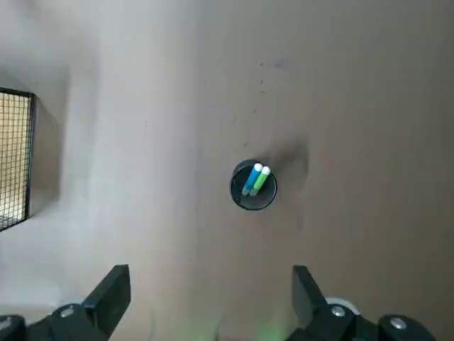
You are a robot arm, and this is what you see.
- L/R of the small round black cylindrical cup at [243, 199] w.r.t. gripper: right
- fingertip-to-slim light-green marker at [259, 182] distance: 0.378 meters
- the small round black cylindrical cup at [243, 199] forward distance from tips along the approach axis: 0.416 meters
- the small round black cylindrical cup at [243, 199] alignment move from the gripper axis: 0.040 meters to the right, 0.051 meters down
